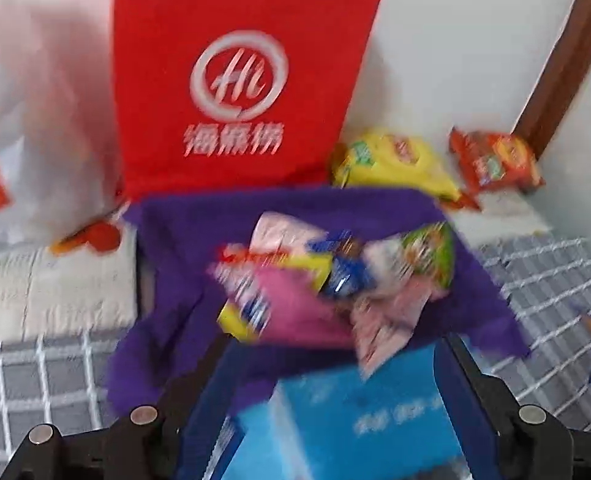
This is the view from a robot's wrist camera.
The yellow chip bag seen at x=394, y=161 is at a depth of 46.9 cm.
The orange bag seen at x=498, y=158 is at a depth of 54.8 cm.
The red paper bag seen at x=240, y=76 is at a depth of 30.8 cm.
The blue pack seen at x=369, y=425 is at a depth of 21.0 cm.
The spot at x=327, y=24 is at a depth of 28.7 cm.
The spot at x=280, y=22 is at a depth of 27.9 cm.
